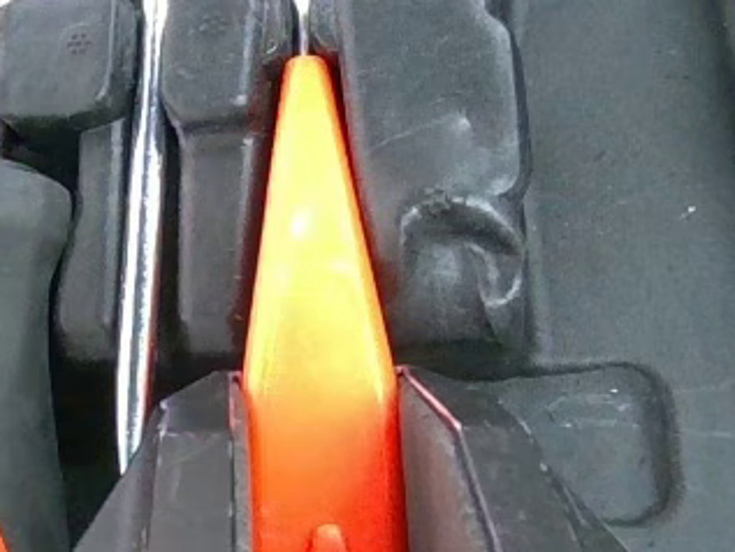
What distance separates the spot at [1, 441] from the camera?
It's roughly 95 mm from the lens.
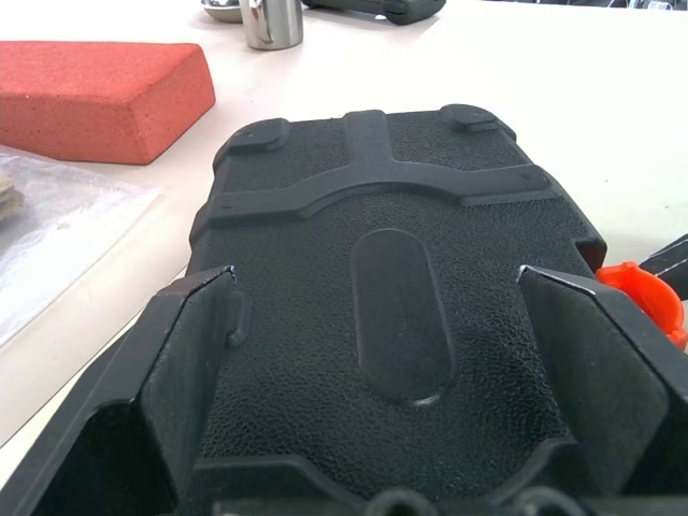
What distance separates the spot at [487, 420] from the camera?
It's roughly 93 mm from the lens.
